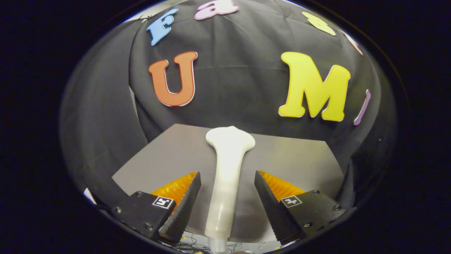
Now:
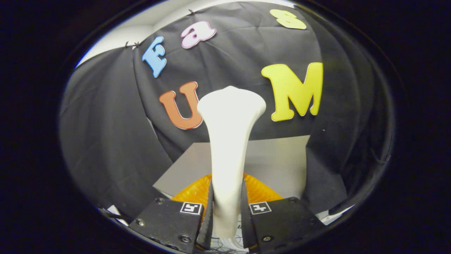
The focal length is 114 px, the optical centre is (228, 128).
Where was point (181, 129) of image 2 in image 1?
[165, 105]
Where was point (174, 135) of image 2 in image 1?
[156, 111]
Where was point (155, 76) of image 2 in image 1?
[152, 44]
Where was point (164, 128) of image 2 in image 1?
[146, 103]
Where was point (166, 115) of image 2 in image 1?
[152, 88]
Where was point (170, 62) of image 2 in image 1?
[174, 31]
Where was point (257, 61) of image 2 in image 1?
[278, 45]
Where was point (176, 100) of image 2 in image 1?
[167, 71]
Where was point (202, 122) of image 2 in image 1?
[191, 100]
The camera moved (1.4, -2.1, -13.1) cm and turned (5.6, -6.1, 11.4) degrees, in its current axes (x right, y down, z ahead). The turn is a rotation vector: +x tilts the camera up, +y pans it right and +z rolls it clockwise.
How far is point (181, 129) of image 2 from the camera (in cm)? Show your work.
In image 1: (165, 105)
Lens distortion: too large to triangulate
Depth by eye: about 72.5 cm
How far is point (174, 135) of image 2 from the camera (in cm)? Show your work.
In image 1: (156, 111)
Lens distortion: too large to triangulate
Depth by eye: about 72.2 cm
